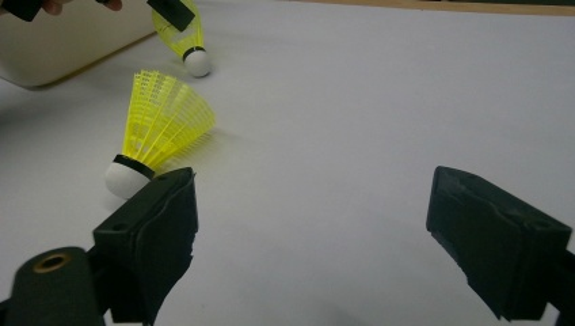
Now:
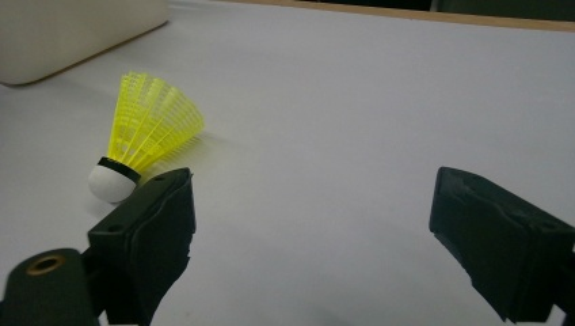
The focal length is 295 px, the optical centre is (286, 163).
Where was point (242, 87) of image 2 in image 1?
[251, 84]
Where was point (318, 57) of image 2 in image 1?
[327, 52]
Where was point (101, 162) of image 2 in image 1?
[116, 159]
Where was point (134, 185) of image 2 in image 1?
[148, 181]
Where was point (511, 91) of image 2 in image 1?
[527, 82]
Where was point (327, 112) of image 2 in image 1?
[336, 106]
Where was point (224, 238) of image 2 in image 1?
[235, 232]
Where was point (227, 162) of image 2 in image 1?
[237, 158]
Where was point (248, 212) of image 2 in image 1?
[258, 207]
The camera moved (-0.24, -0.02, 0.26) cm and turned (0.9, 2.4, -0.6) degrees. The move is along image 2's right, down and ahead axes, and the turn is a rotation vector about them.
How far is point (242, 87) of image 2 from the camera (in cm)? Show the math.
Match in image 1: (251, 84)
Lens distortion: small
Without the rotation = (251, 84) rotated by (-0.9, -2.4, 0.6) degrees = (239, 88)
Disparity in x = 239 - 242 = -3 px, too small to triangulate
Depth: about 28.7 cm
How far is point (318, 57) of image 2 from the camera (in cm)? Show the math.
Match in image 1: (327, 52)
Lens distortion: small
Without the rotation = (327, 52) rotated by (-0.9, -2.4, 0.6) degrees = (315, 58)
Disparity in x = 315 - 318 = -3 px, too small to triangulate
Depth: about 32.3 cm
